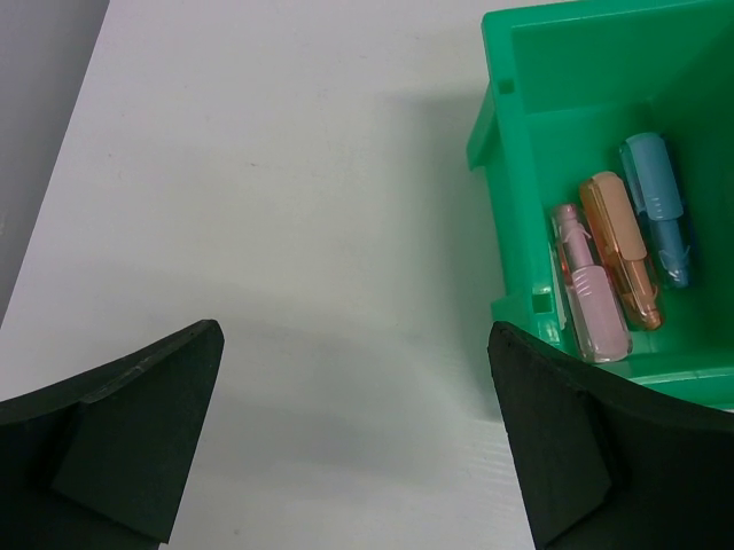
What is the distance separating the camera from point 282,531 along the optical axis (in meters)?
0.232

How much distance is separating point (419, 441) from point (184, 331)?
0.148 m

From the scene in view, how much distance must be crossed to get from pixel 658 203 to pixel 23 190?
0.399 meters

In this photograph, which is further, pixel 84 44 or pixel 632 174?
pixel 84 44

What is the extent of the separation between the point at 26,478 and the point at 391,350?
7.36 inches

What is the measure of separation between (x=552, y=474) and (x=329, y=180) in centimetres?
20.2

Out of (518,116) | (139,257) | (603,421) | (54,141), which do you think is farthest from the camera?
(54,141)

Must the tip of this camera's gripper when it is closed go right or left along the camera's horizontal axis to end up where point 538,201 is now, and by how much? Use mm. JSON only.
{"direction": "right", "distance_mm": 71}

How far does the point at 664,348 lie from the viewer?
0.748ft

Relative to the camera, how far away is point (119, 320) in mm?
256

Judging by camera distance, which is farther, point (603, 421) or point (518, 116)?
point (518, 116)

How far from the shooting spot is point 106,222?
267mm

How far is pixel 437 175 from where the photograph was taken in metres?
0.257

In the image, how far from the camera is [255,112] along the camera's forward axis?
0.272 metres

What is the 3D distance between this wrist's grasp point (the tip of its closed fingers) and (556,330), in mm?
75

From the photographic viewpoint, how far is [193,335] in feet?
0.427

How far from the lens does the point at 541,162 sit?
9.88 inches

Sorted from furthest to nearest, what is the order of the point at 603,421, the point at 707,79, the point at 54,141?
1. the point at 54,141
2. the point at 707,79
3. the point at 603,421

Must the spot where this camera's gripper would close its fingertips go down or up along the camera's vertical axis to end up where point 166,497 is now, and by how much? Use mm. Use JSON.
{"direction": "down", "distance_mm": 39}

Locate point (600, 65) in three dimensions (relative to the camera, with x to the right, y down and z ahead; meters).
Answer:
(0.113, -0.105, 0.217)

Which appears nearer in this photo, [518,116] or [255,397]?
[518,116]

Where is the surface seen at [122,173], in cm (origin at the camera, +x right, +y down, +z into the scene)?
(-15.2, -6.6, 27.2)

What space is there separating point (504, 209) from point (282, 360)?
0.142 meters

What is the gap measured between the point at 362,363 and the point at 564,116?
0.181 m

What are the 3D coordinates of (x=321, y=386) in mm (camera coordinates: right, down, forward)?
(-26, 57, 242)

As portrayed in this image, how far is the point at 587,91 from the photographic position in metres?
0.237

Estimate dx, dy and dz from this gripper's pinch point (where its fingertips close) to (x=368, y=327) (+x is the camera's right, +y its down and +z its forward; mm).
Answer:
(5, 9, 96)
